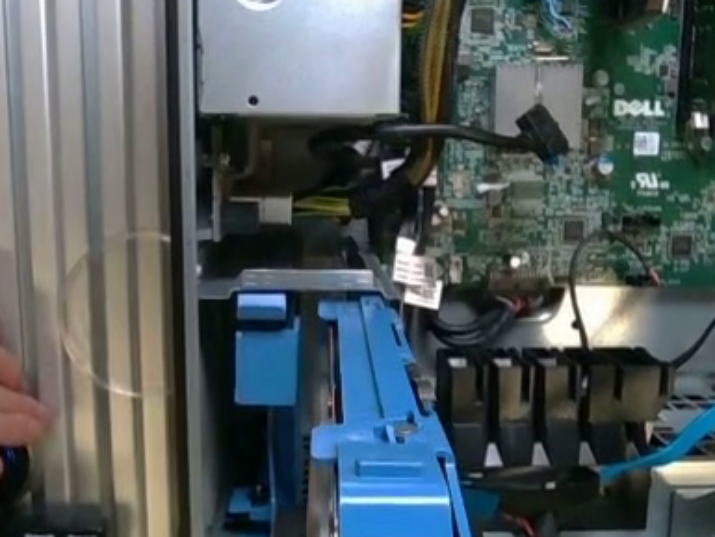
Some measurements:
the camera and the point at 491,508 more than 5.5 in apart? yes
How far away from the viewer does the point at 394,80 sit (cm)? 22.7
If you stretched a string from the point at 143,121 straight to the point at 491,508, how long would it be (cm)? 27.0
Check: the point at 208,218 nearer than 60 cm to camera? yes
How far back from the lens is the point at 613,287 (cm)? 41.4
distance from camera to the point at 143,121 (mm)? 387
